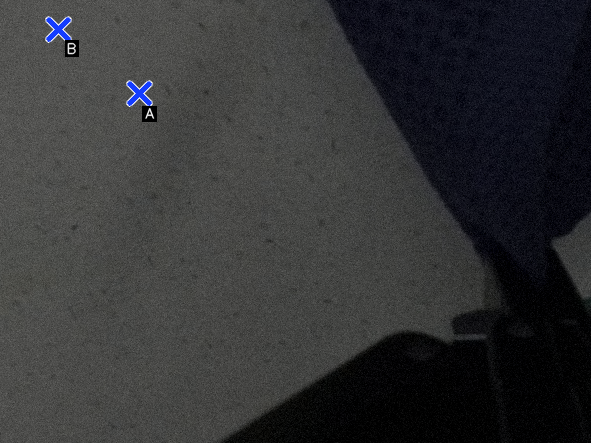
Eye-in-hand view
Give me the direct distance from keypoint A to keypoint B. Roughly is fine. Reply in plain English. In the real scene, keypoint A and keypoint B are separated by 0.03m, point to point.
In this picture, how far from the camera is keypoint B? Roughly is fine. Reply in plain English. The picture puts keypoint B at a depth of 0.24m.
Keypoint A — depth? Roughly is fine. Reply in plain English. The estimated depth of keypoint A from the camera is 0.24m.
